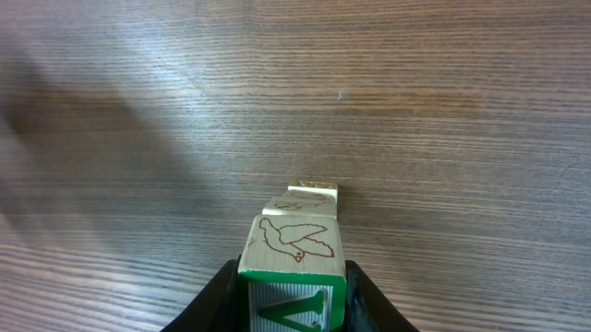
| nearer the camera, the point at column 499, row 151 or the point at column 138, row 251 | the point at column 499, row 151 |
| nearer the camera, the point at column 502, row 140 or the point at column 179, row 260 | the point at column 502, row 140 |
| estimated 3D distance, the point at column 229, row 93 to the point at column 179, row 260 | 0.13 meters |
| 3D dist the point at column 167, row 232 to the point at column 138, row 251 | 0.03 meters |
| depth reading for the point at column 229, row 93 | 0.21 meters |
| the point at column 159, row 233 camera range | 0.23 meters |
